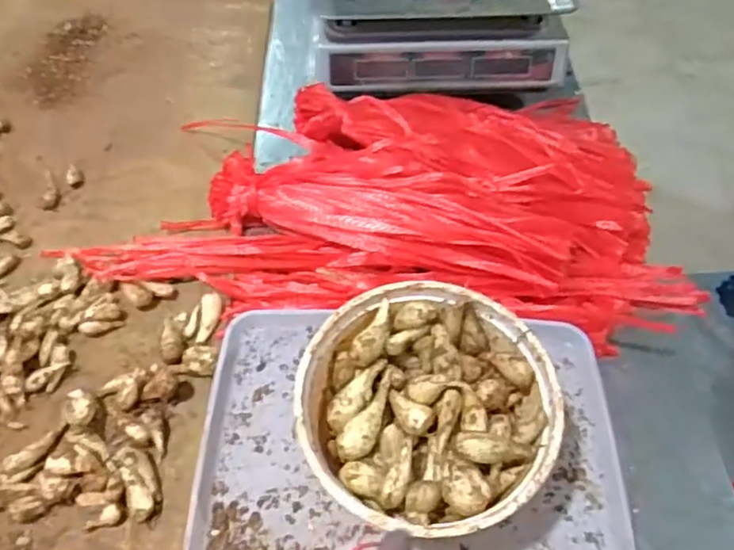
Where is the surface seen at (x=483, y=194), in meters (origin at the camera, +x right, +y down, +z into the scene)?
(0.130, -0.090, 0.682)

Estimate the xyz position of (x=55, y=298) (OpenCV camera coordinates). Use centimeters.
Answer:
(-31.6, 2.4, 62.0)

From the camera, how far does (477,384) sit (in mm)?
417

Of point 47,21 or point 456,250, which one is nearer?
point 456,250

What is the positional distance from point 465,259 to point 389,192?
110mm

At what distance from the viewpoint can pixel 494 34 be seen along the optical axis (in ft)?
2.638

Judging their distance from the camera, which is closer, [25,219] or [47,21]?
[25,219]

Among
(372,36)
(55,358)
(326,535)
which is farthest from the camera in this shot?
(372,36)

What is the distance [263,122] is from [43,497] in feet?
1.678

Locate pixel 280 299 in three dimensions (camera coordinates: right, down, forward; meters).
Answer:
(-0.089, 0.025, 0.634)

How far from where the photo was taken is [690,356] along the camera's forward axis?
1426 millimetres

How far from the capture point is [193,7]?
38.57 inches

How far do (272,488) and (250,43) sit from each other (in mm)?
688

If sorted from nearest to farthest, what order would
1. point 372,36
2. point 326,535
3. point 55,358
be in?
1. point 326,535
2. point 55,358
3. point 372,36

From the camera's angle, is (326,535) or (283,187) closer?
(326,535)

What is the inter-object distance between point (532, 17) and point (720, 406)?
42.54 inches

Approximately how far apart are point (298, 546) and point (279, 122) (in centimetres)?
55.8

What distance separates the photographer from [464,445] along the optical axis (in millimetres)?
377

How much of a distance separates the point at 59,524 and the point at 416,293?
0.356 meters

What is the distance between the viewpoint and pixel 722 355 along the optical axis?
1.486m

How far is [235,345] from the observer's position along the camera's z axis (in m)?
0.512

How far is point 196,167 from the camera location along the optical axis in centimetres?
77.3

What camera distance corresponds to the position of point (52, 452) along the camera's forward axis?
1.743ft
